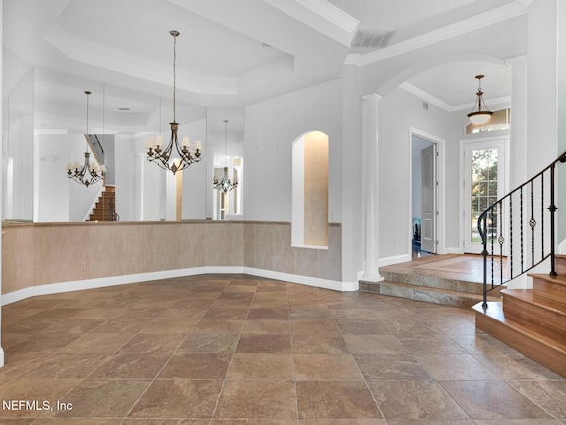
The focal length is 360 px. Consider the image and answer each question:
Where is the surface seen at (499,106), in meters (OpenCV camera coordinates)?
(4.69, -2.28, 7.79)

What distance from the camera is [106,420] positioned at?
2.05m

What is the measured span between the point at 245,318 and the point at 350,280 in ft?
6.90

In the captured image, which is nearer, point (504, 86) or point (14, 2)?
point (14, 2)

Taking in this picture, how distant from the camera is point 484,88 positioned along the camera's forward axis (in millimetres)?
7083

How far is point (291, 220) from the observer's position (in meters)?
6.25

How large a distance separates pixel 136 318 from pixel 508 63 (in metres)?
5.17

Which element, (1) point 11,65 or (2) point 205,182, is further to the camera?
(2) point 205,182

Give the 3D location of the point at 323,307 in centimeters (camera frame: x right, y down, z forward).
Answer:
(52, 121, 459)

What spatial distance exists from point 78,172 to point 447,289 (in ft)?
19.1

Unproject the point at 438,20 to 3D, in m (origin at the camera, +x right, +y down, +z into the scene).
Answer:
(1.90, -2.36, 4.41)

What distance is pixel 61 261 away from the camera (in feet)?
18.0

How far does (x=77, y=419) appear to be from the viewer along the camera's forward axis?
207cm

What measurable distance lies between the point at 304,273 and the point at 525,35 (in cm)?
431

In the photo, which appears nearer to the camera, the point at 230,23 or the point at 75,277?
the point at 230,23

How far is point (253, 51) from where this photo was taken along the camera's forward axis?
5.37 metres

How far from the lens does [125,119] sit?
20.8ft

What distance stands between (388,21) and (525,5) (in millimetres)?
1439

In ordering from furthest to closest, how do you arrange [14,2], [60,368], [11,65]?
[11,65], [14,2], [60,368]

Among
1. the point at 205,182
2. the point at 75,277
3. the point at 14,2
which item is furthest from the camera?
the point at 205,182

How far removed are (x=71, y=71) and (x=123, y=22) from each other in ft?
4.69

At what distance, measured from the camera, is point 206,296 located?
16.9 ft

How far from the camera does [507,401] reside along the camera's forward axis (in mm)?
2293
